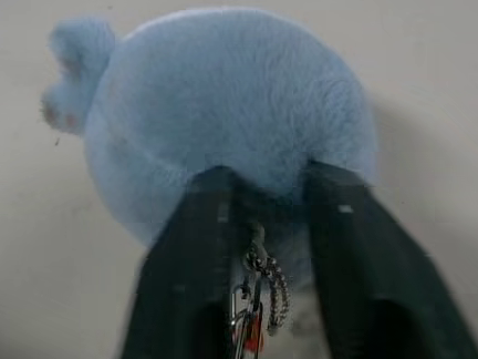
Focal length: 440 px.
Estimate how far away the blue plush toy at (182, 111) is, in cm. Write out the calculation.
Actual size ≈ 6.6 cm
Edge pixels: (84, 139), (345, 66)
Size in pixels = √((345 − 84)² + (139 − 66)²) = 271 px
Depth = focal length × actual size / size in pixels = 440 × 6.6 / 271 = 10.7 cm
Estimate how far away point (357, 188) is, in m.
0.08
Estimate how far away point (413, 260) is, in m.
0.07
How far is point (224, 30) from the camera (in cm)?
9.9
